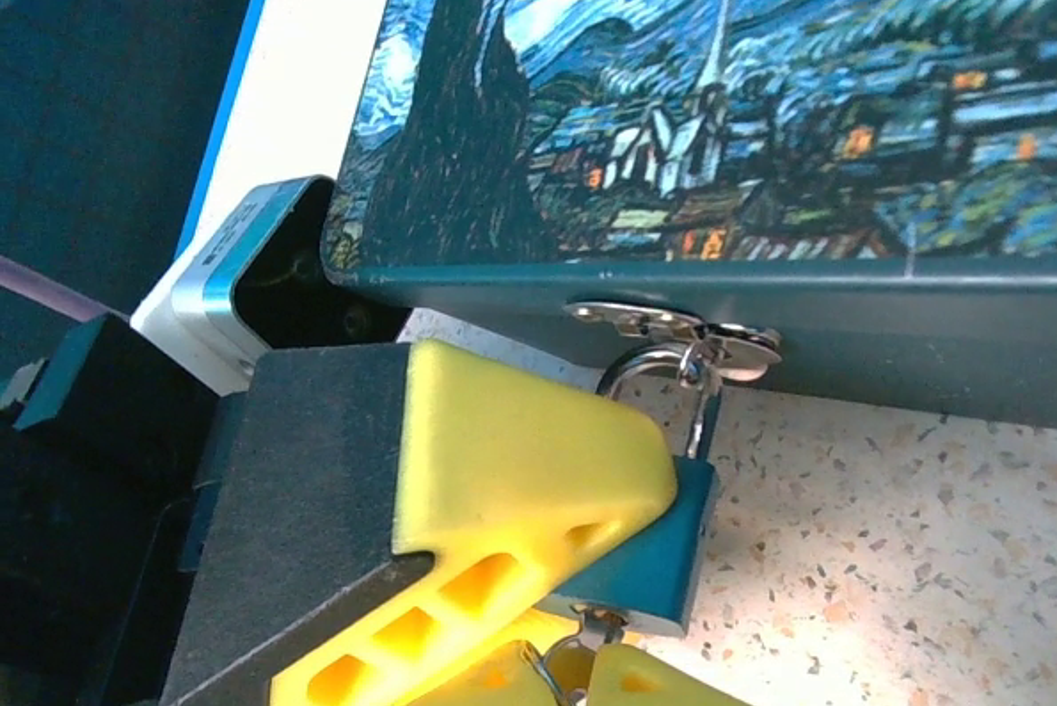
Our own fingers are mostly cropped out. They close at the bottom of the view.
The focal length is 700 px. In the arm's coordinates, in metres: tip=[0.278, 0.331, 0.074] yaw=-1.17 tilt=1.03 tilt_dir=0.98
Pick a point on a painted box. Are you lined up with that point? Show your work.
Painted box: pixel (890, 180)
Going straight down, the gripper lands at: (795, 681)
Offset right in the image ≈ 0.053 m
Offset up in the image ≈ 0.046 m
Image right, in the arm's axes = (cos(yaw), sin(yaw)) = (cos(-1.17), sin(-1.17)) = (0.390, -0.921)
Image up, in the arm's axes = (-sin(yaw), cos(yaw)) = (0.921, 0.390)
Move = offset right · image right + offset up · image up = 0.053 · (0.390, -0.921) + 0.046 · (0.921, 0.390) = (0.063, -0.031) m
Target = tip + move = (0.278, 0.331) + (0.063, -0.031) = (0.341, 0.300) m
Distance to move = √(0.063² + (-0.031)²) = 0.070 m
Lined up (within 0.02 m)? 0.070 ≥ 0.02, so no
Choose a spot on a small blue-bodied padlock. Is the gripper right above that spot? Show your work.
Small blue-bodied padlock: pixel (645, 580)
Going straight down, the gripper lands at: (795, 681)
Offset right in the image ≈ 0.009 m (as if seen from straight overhead; perspective puts the point's pixel left of the landing spot)
Offset up in the image ≈ 0.014 m
Image right, in the arm's axes = (cos(yaw), sin(yaw)) = (cos(-1.17), sin(-1.17)) = (0.390, -0.921)
Image up, in the arm's axes = (-sin(yaw), cos(yaw)) = (0.921, 0.390)
Move = offset right · image right + offset up · image up = 0.009 · (0.390, -0.921) + 0.014 · (0.921, 0.390) = (0.016, -0.003) m
Target = tip + move = (0.278, 0.331) + (0.016, -0.003) = (0.294, 0.328) m
Distance to move = √(0.016² + (-0.003)²) = 0.016 m
Lined up (within 0.02 m)? 0.016 < 0.02, so yes
